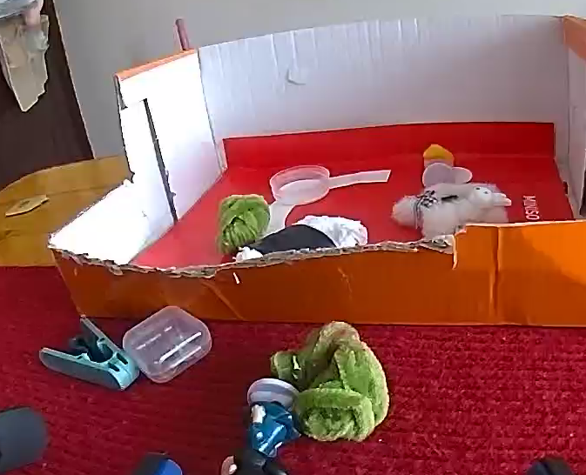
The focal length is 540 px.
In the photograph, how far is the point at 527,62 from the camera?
332 millimetres

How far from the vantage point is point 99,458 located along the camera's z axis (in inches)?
7.31

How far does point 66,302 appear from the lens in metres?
0.306

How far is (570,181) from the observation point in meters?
0.315

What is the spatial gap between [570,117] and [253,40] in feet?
0.773

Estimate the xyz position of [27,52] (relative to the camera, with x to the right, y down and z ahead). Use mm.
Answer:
(-725, -524, 1283)

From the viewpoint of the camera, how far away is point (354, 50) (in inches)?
14.76

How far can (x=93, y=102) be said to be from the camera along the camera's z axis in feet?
5.564

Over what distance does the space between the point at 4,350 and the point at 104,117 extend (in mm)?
1591

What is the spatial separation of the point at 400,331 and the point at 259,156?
24.4 cm

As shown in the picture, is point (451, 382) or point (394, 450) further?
point (451, 382)

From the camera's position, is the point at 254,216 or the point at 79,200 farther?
the point at 79,200

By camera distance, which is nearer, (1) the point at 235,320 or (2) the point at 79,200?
(1) the point at 235,320

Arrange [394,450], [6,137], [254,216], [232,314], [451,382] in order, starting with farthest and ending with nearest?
[6,137] > [254,216] > [232,314] > [451,382] > [394,450]

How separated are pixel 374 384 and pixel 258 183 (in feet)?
0.841

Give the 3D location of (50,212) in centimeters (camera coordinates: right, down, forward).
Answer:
(-23.7, -3.1, 49.2)

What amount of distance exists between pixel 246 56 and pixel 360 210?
0.161 metres

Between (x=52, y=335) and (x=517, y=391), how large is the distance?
238 mm

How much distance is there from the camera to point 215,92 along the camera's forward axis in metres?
0.416

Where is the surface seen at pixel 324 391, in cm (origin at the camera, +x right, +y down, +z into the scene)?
(1.0, 4.8, 16.4)

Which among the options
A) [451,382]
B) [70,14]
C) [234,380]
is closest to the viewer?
[451,382]

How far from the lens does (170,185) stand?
36.8 centimetres

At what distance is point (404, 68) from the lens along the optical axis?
368 mm
